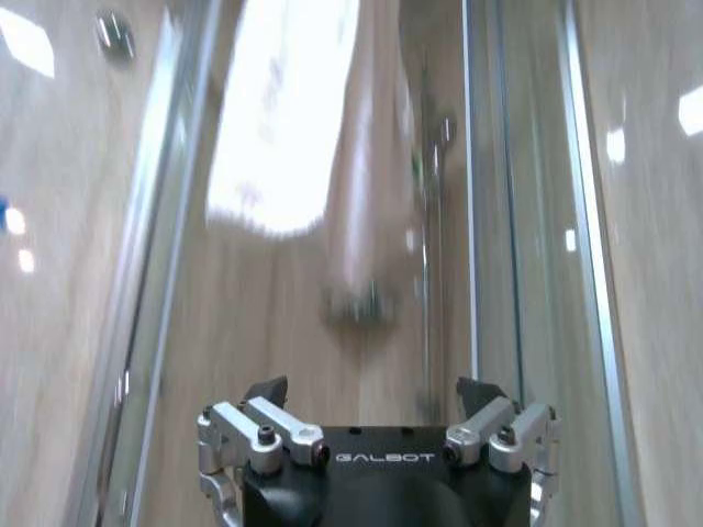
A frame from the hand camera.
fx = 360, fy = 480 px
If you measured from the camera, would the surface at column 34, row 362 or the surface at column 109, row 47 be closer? The surface at column 34, row 362, it seems.
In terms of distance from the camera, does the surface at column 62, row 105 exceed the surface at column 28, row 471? Yes
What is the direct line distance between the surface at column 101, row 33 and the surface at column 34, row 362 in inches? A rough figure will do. It's about 17 in.
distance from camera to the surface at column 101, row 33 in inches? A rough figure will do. About 25 in from the camera.
